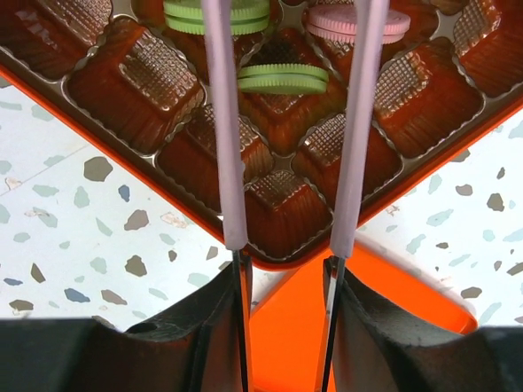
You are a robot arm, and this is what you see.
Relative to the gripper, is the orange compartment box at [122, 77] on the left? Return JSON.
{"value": true}
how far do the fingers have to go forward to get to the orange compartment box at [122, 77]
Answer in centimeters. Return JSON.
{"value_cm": 8}
